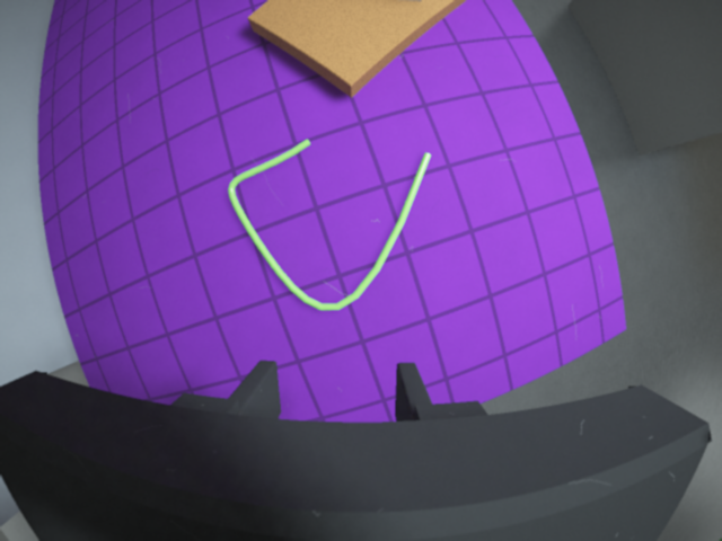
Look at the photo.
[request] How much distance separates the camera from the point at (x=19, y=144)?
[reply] 33.7 cm
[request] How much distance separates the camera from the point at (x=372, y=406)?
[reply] 24.9 cm
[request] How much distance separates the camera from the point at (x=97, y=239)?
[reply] 23.9 cm
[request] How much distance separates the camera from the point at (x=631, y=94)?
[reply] 74.6 cm
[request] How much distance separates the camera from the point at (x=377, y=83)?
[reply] 23.1 cm
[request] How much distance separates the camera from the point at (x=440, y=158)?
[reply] 23.6 cm
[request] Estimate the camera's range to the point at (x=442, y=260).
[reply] 24.1 cm
